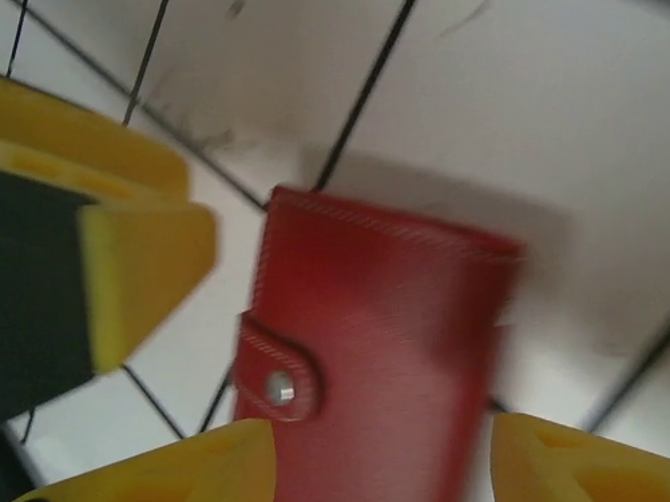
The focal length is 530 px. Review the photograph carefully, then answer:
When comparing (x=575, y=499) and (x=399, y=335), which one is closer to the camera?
(x=575, y=499)

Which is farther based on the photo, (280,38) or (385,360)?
(280,38)

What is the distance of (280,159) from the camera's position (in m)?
0.17

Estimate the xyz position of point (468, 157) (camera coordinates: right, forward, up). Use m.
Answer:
(0.035, 0.135, 0.024)

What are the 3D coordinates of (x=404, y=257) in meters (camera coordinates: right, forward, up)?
(0.017, 0.125, -0.002)

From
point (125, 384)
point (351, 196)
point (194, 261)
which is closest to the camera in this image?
point (194, 261)

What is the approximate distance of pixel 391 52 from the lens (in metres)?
0.15

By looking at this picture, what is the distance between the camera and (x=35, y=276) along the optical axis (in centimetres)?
9.2

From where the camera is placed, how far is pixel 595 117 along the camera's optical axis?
0.12m

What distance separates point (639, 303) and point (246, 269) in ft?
0.40

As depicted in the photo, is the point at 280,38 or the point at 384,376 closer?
the point at 384,376

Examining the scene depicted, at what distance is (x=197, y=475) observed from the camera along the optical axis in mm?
71

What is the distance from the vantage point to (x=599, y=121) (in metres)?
0.12

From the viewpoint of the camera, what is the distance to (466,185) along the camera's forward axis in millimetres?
136

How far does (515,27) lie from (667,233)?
61mm

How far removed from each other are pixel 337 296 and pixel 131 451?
0.495 feet

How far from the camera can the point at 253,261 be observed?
0.600 ft

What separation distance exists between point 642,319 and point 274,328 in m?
0.09

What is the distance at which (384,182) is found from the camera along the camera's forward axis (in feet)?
0.49

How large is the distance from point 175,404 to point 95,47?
15.4 centimetres

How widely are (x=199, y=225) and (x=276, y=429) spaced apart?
2.60 inches

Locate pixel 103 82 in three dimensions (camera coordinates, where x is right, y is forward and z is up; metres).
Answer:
(-0.097, 0.228, 0.071)

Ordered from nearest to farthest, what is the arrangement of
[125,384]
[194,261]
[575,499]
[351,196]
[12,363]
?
[575,499] < [12,363] < [194,261] < [351,196] < [125,384]
